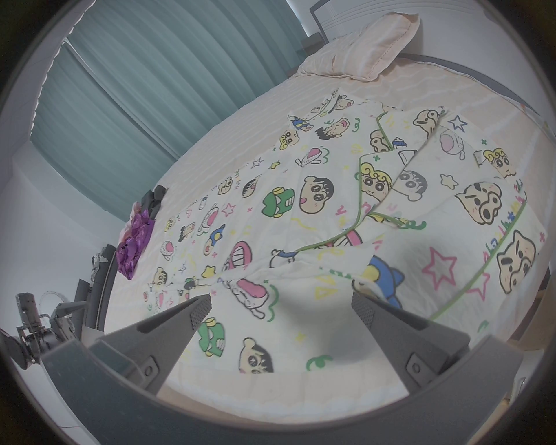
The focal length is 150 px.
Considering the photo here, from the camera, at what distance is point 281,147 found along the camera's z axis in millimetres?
264

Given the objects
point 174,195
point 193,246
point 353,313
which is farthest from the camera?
point 174,195

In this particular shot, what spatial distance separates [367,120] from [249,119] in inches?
21.75

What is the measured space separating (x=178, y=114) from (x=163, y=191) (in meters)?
0.998

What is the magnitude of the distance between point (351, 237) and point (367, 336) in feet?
0.259

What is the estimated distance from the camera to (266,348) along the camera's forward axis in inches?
4.06

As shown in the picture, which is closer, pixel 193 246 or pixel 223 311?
pixel 223 311

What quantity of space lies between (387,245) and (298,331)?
9.1 centimetres

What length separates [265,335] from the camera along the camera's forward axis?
0.110 m

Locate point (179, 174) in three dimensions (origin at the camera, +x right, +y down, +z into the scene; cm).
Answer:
(-53.2, -25.8, 70.3)

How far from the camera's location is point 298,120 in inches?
10.60

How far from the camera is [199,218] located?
0.291 meters

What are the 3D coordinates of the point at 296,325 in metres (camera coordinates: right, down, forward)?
(0.015, 0.081, 0.104)

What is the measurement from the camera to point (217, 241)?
0.714ft

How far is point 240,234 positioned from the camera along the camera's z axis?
0.199 m

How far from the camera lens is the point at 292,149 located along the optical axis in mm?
243

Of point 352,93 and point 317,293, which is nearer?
point 317,293

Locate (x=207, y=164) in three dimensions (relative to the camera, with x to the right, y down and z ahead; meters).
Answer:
(-0.253, -0.211, 0.490)

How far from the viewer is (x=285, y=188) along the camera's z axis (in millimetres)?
202

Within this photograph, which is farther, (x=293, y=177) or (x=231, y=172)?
(x=231, y=172)

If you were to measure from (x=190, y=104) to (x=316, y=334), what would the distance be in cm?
171.9

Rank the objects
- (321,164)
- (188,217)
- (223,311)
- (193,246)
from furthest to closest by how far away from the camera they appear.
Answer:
(188,217), (193,246), (321,164), (223,311)

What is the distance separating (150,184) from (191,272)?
1974 mm
